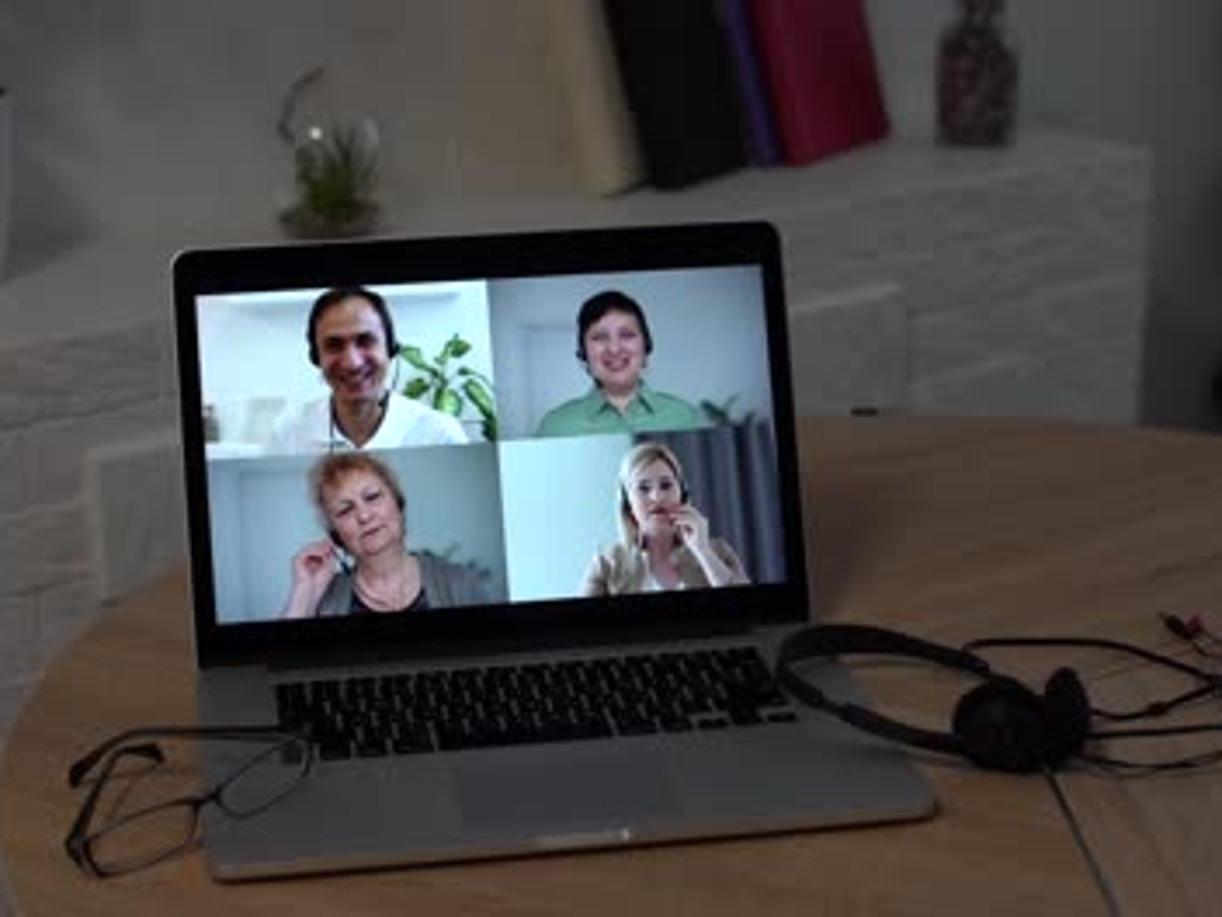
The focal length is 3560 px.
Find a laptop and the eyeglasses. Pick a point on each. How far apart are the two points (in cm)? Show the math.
Laptop: at (522, 550), depth: about 200.1 cm
Eyeglasses: at (164, 800), depth: about 184.9 cm
Offset across the image: about 22.1 cm
Depth offset = 200.1 - 184.9 = 15.2 cm
Total distance = sqrt(offset across the image^2 + depth offset^2) = sqrt(22.1^2 + 15.2^2) = 26.8 cm
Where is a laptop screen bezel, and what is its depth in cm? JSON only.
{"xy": [487, 265], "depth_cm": 200.6}
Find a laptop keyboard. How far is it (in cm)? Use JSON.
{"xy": [532, 703], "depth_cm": 193.2}
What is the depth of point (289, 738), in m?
1.889
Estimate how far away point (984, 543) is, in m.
2.190
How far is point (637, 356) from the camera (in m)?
2.021
